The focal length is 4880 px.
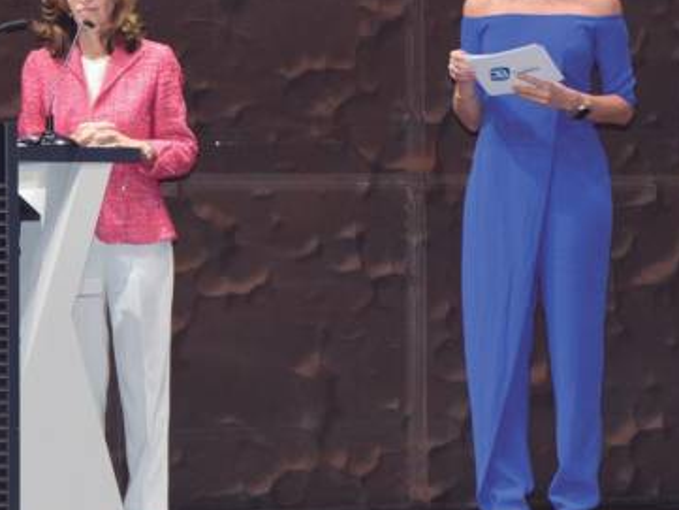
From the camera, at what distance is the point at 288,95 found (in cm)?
1566

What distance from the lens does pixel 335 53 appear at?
1579 cm

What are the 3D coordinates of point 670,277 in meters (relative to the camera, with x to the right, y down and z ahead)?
(1.13, 0.08, 16.63)

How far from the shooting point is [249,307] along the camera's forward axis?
51.2 feet

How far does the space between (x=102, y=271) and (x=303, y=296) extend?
8.41 feet

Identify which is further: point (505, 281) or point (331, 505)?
point (331, 505)

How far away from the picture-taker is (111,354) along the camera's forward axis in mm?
15872

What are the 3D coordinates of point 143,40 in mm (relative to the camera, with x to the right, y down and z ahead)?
(-543, -595, 13562)

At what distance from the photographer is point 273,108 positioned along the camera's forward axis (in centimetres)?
1562

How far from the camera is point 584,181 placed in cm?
1306

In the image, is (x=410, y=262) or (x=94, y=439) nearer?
(x=94, y=439)

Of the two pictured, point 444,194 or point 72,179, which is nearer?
point 72,179

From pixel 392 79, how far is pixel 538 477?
147cm

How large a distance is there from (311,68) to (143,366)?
2630 mm

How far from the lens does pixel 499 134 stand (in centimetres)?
1302

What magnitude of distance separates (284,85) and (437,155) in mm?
688

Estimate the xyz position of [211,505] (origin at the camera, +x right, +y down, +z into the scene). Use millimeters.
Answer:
(-405, 793, 15498)

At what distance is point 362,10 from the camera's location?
52.0 ft

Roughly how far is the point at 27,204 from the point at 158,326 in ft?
3.53

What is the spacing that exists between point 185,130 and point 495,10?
96 centimetres

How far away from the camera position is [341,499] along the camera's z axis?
51.9 feet
